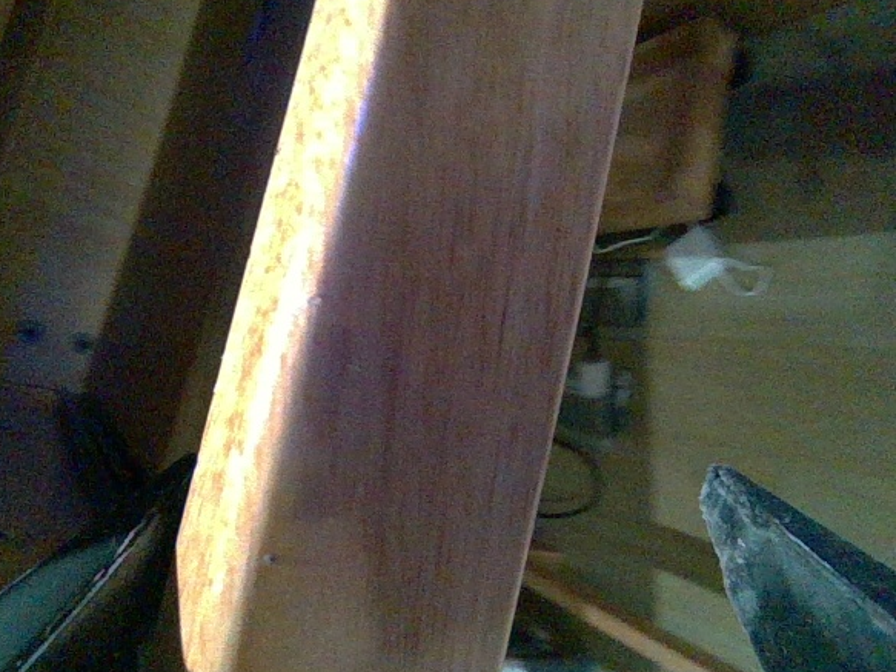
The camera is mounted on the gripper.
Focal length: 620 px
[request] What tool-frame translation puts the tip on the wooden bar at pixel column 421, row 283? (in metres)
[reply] 0.007 metres to the left / 0.041 metres up / 0.012 metres back
